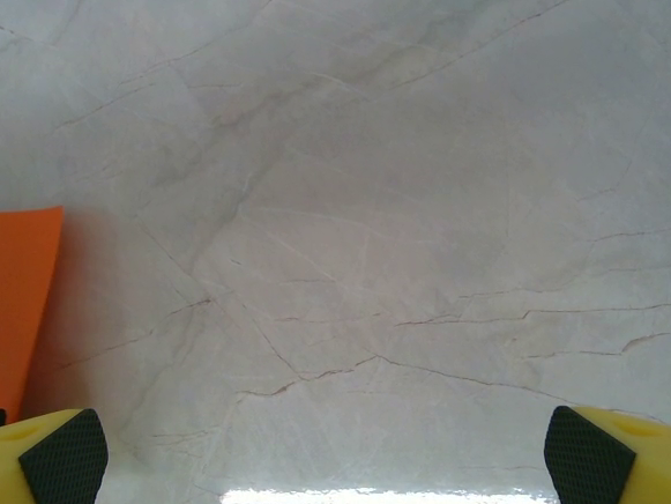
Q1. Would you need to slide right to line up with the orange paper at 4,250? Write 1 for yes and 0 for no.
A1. 0

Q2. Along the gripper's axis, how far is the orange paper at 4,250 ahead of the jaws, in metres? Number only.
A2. 0.160

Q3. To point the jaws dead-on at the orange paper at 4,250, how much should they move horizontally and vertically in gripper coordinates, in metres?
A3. left 0.178; down 0.034

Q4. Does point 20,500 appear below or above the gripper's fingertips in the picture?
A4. below

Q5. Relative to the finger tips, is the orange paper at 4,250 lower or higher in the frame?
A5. higher

